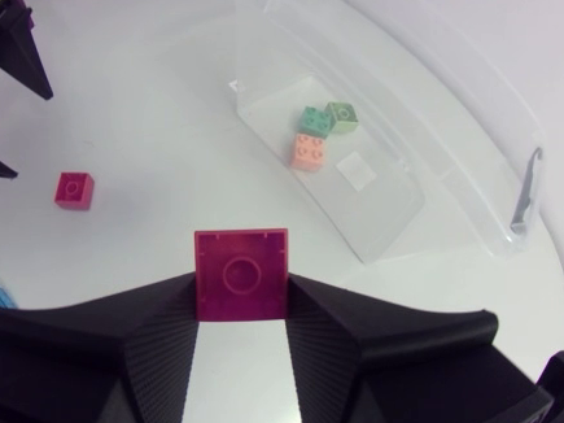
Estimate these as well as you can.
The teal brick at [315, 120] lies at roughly 32 cm from the camera.
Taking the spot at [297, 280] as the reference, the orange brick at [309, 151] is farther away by 21 cm.
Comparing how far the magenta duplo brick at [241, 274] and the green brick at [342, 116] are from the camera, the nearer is the magenta duplo brick.
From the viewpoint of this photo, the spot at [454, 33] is 40 cm away.
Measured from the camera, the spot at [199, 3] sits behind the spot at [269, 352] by 16 cm.
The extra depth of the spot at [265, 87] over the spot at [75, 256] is 11 cm.
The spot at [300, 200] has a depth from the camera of 30 cm.
